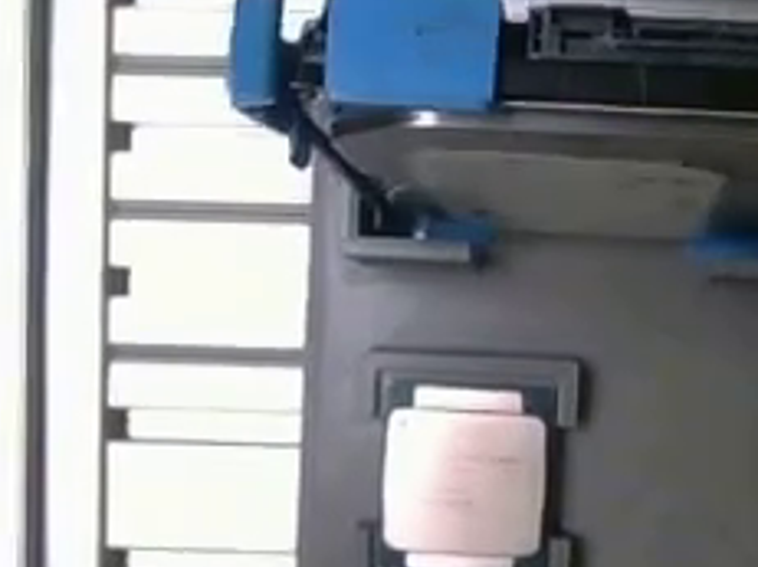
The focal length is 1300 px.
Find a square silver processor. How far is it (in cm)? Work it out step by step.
Pixel: (467, 460)
Edges: (385, 478), (546, 486)
Size in pixels = sqrt((546 - 385)**2 + (486 - 478)**2) = 161 px
True size ~ 4.2 cm
Distance from the camera = focal length * true size / size in pixels = 1300 * 4.2 / 161 = 33.9 cm
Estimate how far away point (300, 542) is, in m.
0.355
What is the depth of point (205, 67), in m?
0.358
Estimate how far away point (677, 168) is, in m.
0.233
